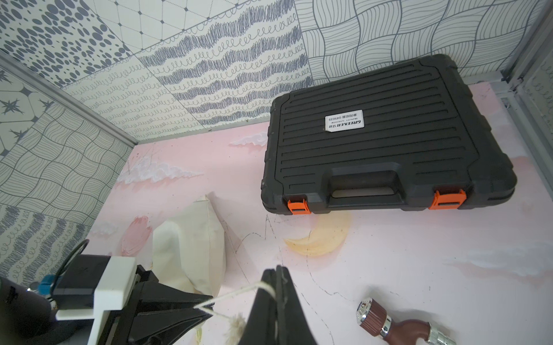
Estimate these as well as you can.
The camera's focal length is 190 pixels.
[request] Answer this for the image: pixel (424,26) closer to the camera than pixel (61,331)?
[reply] no
[request] Pixel (126,101) is how far from the camera?
[reply] 25.4 inches
[request] Depth comparison between pixel (256,103) and the soil bag near (192,245): which is farther?
[reply] pixel (256,103)
[request] Pixel (298,199) or pixel (272,116): which one is farther away from the camera?
[reply] pixel (272,116)
